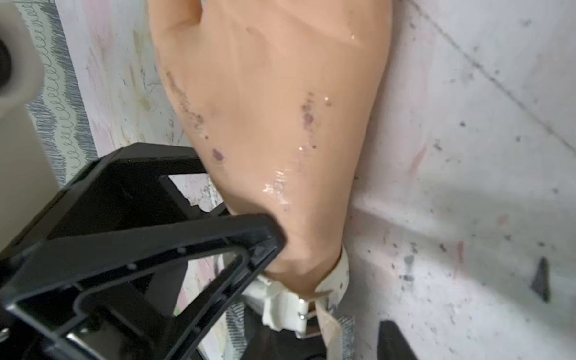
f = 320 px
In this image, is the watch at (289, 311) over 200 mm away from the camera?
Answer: Nope
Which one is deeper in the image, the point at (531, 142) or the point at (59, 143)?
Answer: The point at (59, 143)
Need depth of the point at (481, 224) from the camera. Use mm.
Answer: ~92 mm
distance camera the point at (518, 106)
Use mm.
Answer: ~75 mm
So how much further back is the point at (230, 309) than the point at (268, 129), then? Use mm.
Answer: ~34 mm
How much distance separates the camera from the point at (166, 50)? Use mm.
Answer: ~125 mm
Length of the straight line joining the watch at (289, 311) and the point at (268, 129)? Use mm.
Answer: ~70 mm
